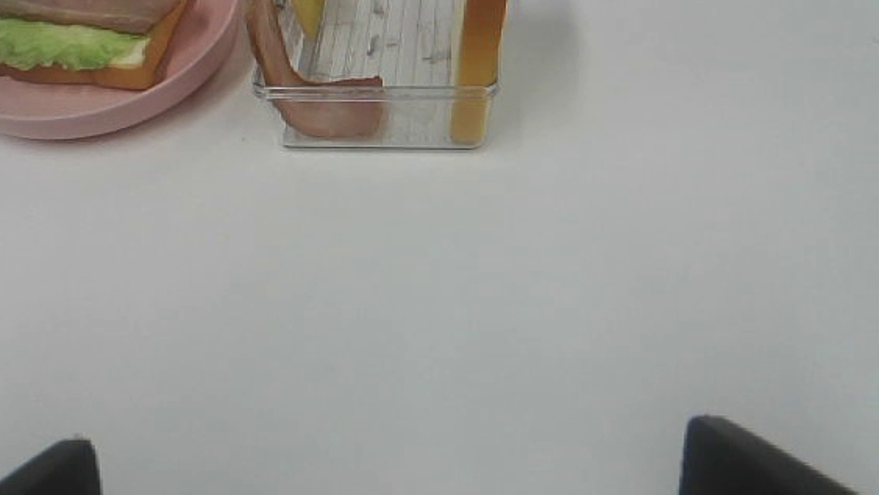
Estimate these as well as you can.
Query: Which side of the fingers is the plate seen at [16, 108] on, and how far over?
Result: It's 211 millimetres to the left.
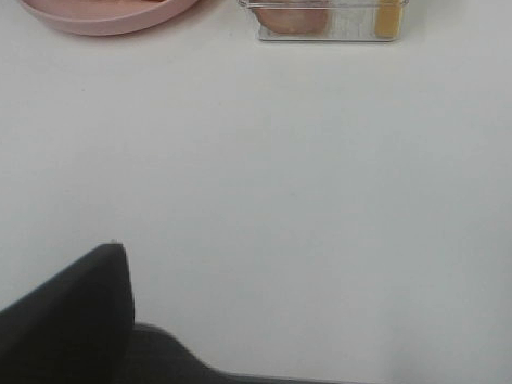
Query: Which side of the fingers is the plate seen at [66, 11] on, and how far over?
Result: It's 216 millimetres to the left.
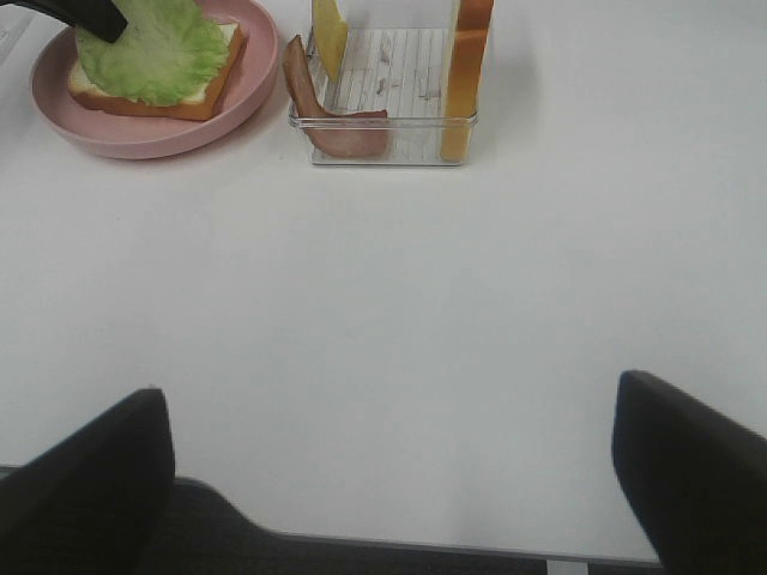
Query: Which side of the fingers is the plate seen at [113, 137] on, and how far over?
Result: It's 205 millimetres to the left.
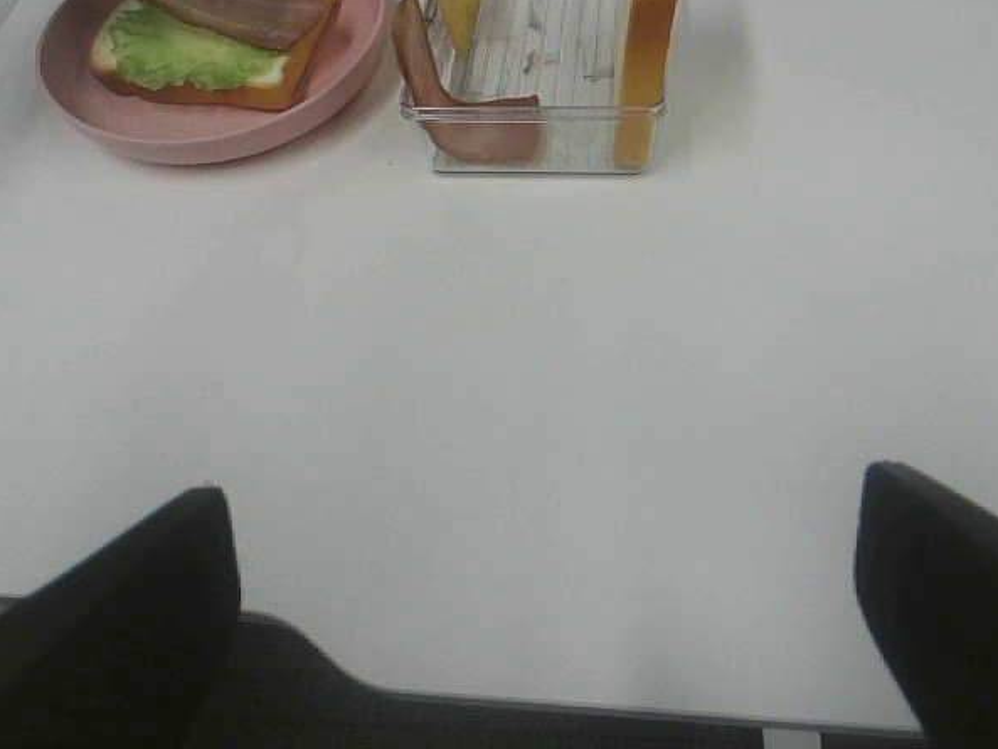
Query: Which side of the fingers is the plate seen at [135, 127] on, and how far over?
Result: It's 216 millimetres to the left.
